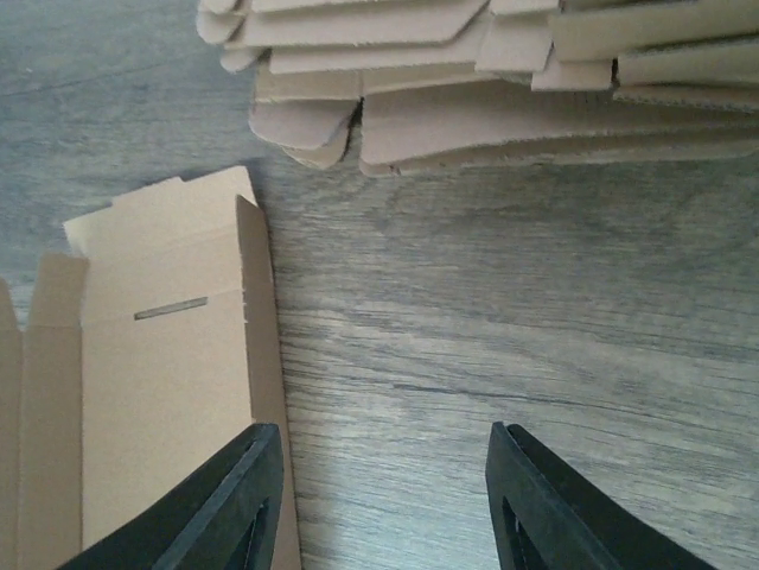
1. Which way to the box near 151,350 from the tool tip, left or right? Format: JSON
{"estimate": "left"}
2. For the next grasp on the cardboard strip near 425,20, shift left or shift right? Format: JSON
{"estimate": "right"}
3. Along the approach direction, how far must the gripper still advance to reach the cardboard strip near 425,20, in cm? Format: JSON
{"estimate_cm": 14.9}
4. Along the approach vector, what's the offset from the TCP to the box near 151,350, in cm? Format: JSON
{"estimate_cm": 14.1}
